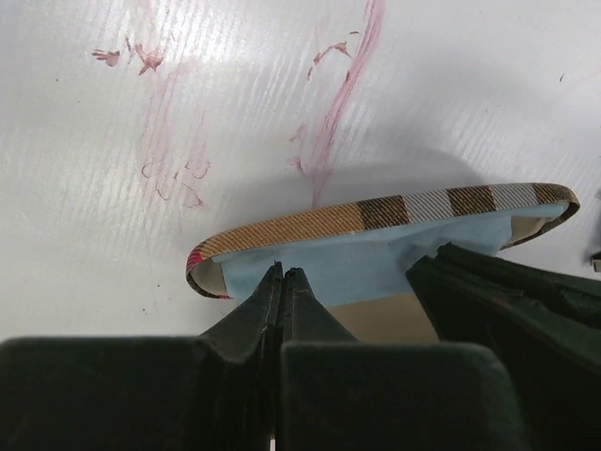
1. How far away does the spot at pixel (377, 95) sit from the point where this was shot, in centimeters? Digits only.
16.1
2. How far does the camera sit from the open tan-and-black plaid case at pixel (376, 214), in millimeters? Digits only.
129
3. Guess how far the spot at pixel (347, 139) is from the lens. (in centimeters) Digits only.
16.6
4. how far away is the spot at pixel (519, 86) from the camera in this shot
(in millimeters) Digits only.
169
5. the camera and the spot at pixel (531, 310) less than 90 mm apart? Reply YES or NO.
NO
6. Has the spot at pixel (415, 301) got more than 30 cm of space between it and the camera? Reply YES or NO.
NO
